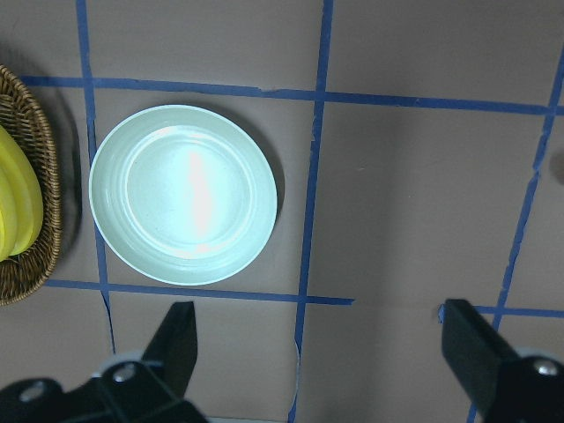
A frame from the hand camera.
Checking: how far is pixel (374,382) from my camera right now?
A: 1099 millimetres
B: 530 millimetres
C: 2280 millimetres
B: 530 millimetres
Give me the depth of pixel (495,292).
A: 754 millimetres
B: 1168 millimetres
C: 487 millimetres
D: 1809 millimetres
C: 487 millimetres
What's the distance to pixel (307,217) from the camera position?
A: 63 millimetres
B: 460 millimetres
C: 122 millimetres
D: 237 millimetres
B: 460 millimetres
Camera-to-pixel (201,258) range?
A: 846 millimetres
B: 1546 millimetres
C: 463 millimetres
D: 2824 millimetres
C: 463 millimetres
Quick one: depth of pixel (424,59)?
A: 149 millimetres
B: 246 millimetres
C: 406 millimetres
C: 406 millimetres
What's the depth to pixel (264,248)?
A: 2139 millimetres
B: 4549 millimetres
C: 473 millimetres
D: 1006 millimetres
C: 473 millimetres
